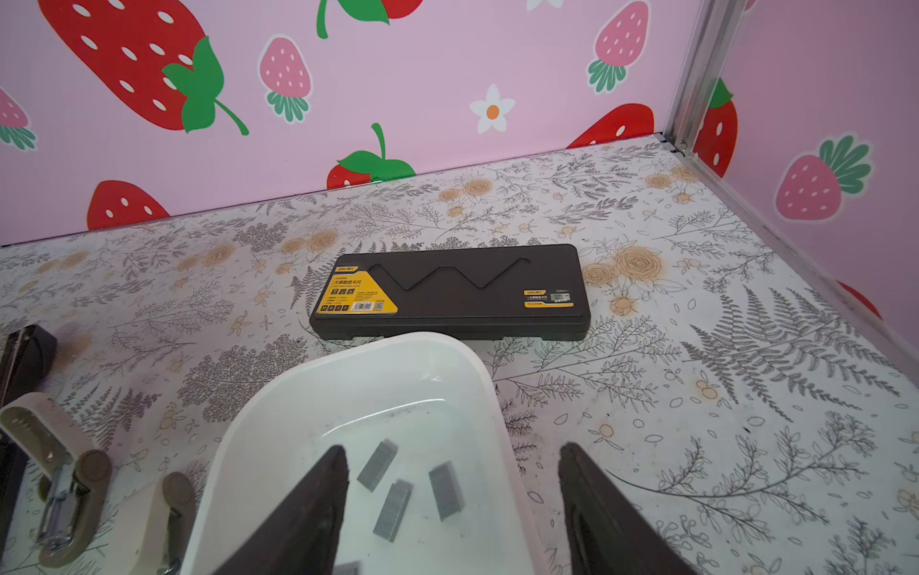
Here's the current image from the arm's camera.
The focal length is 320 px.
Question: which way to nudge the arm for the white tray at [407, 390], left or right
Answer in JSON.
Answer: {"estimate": "left"}

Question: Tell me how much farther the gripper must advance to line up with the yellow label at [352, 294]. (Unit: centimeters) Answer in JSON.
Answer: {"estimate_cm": 20.8}

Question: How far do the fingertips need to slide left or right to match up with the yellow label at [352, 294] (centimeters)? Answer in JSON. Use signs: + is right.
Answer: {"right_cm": -9.4}

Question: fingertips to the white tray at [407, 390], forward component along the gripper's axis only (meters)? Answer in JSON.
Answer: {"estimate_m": 0.118}

